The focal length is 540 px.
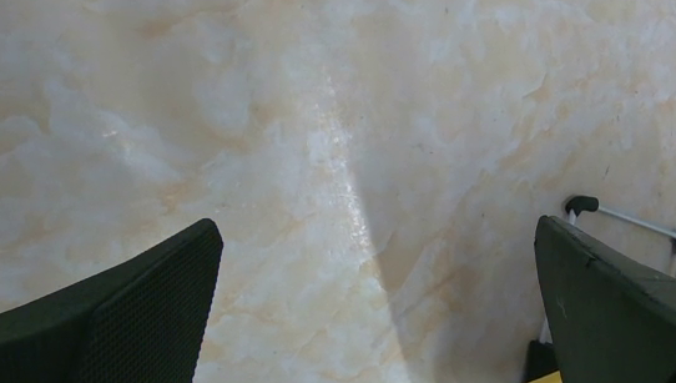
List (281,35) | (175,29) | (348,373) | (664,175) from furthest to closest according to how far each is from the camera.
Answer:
(664,175) > (348,373) > (281,35) > (175,29)

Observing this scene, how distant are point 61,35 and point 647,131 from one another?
391 millimetres

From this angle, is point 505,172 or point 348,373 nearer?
point 348,373

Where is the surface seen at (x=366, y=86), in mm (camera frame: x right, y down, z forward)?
(15, -55, 278)

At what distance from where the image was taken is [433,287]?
0.317 m

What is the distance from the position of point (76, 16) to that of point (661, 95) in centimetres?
40.1

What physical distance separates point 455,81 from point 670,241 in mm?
263

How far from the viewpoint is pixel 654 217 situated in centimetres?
41.4

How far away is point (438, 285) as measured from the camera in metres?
0.319

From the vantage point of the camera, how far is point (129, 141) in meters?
0.231

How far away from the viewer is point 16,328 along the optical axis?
7.3 cm

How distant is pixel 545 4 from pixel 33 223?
0.999 ft

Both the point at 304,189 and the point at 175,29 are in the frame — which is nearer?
the point at 175,29

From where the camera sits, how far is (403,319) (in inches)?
12.22

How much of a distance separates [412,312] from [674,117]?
0.913 feet

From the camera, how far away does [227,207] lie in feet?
0.834

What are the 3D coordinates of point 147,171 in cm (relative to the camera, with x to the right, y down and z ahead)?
(-8.1, -0.9, 23.6)

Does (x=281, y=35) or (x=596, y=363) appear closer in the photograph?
(x=596, y=363)

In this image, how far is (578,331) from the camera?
0.383 feet

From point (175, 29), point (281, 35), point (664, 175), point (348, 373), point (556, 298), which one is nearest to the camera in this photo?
point (556, 298)

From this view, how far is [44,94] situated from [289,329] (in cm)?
15.4

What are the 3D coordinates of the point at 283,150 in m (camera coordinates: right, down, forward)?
(-0.026, -0.020, 0.263)

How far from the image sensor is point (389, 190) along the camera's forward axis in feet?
0.965
